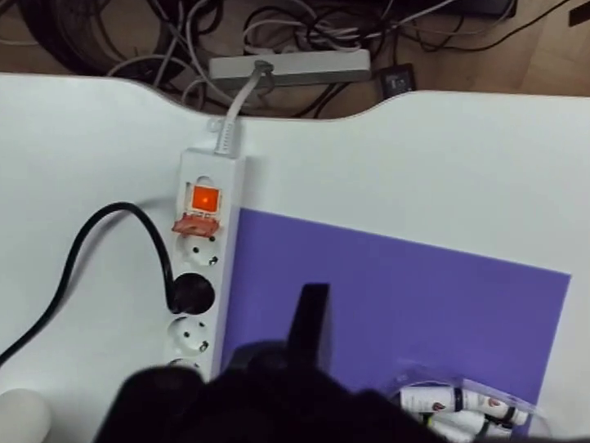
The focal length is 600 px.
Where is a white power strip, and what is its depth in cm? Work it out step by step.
Pixel: (210, 171)
Opposite edges: (172, 260), (232, 267)
Size in pixels = √((232 - 172)² + (267 - 260)²) = 60 px
Actual size ≈ 5.3 cm
Depth = focal length · actual size / size in pixels = 600 · 5.3 / 60 = 53.0 cm
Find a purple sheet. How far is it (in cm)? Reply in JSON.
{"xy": [442, 308], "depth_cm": 58.4}
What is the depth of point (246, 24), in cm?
115.5
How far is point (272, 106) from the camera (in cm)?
123.4
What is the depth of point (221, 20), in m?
1.182
